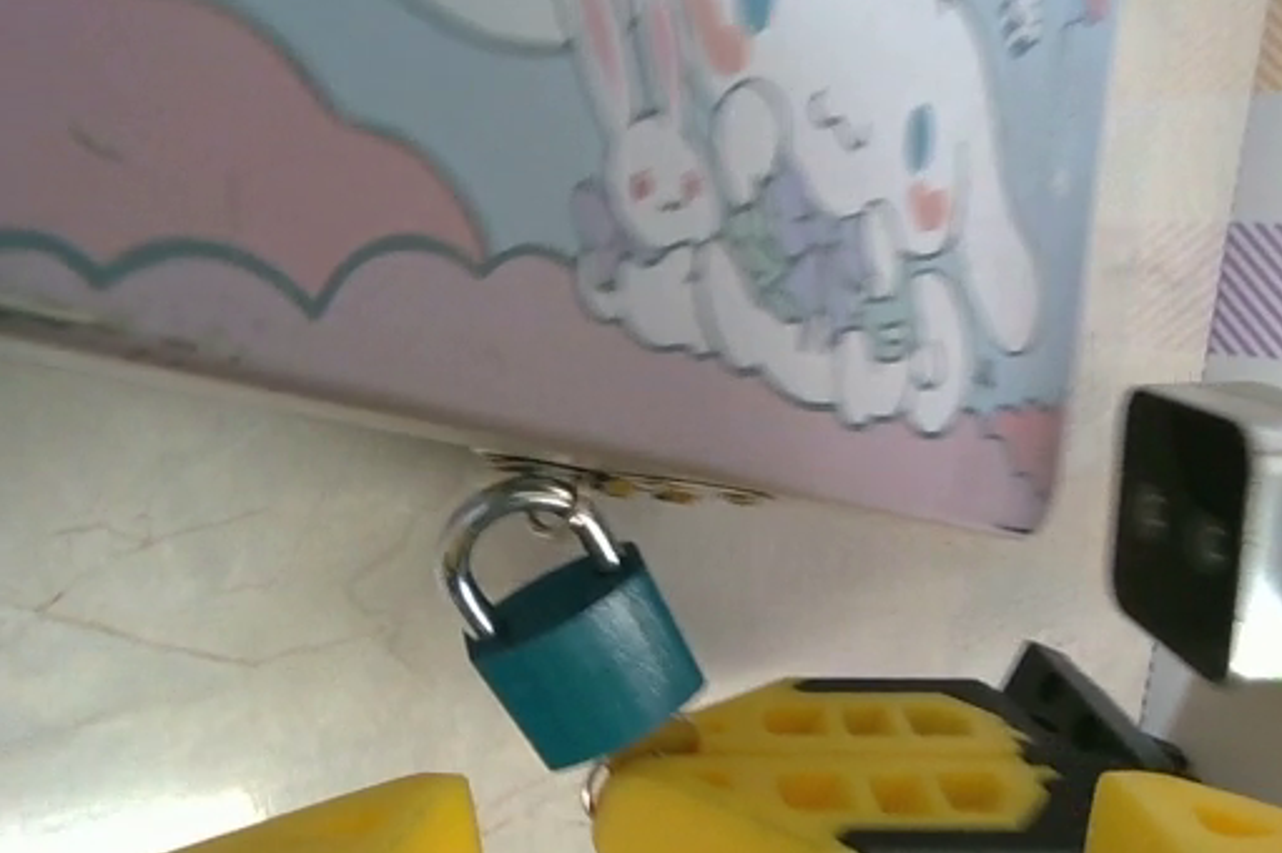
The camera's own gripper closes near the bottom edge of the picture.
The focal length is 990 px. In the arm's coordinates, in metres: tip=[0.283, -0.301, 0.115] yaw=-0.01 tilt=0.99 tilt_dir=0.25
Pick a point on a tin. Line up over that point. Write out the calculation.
Tin: at (618, 151)
Going straight down, the gripper lands at: (242, 612)
Offset right in the image ≈ 0.003 m
Offset up in the image ≈ 0.062 m
Image right, in the arm's axes = (cos(yaw), sin(yaw)) = (cos(-0.01), sin(-0.01)) = (1.000, -0.010)
Image up, in the arm's axes = (-sin(yaw), cos(yaw)) = (0.010, 1.000)
Move = offset right × image right + offset up × image up = 0.003 × (1.000, -0.010) + 0.062 × (0.010, 1.000) = (0.004, 0.062) m
Target = tip + move = (0.283, -0.301) + (0.004, 0.062) = (0.287, -0.239) m
Length of the move = √(0.004² + 0.062²) = 0.062 m
Already lined up (within 0.02 m)? 0.062 ≥ 0.02, so no
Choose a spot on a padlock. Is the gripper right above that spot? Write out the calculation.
Padlock: at (578, 648)
Going straight down, the gripper lands at: (242, 612)
Offset right in the image ≈ 0.011 m
Offset up in the image ≈ 0.005 m, after correcting for the viewing angle (in raw pixels, the point is below the landing spot)
Image right, in the arm's axes = (cos(yaw), sin(yaw)) = (cos(-0.01), sin(-0.01)) = (1.000, -0.010)
Image up, in the arm's axes = (-sin(yaw), cos(yaw)) = (0.010, 1.000)
Move = offset right × image right + offset up × image up = 0.011 × (1.000, -0.010) + 0.005 × (0.010, 1.000) = (0.011, 0.005) m
Target = tip + move = (0.283, -0.301) + (0.011, 0.005) = (0.294, -0.296) m
Length of the move = √(0.011² + 0.005²) = 0.012 m
Lined up (within 0.02 m)? 0.012 < 0.02, so yes
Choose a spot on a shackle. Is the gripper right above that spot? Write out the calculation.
Shackle: at (508, 545)
Going straight down, the gripper lands at: (242, 612)
Offset right in the image ≈ 0.049 m
Offset up in the image ≈ -0.004 m
Image right, in the arm's axes = (cos(yaw), sin(yaw)) = (cos(-0.01), sin(-0.01)) = (1.000, -0.010)
Image up, in the arm's axes = (-sin(yaw), cos(yaw)) = (0.010, 1.000)
Move = offset right × image right + offset up × image up = 0.049 × (1.000, -0.010) + (-0.004) × (0.010, 1.000) = (0.049, -0.004) m
Target = tip + move = (0.283, -0.301) + (0.049, -0.004) = (0.332, -0.305) m
Length of the move = √(0.049² + (-0.004)²) = 0.049 m
Lined up (within 0.02 m)? 0.049 ≥ 0.02, so no
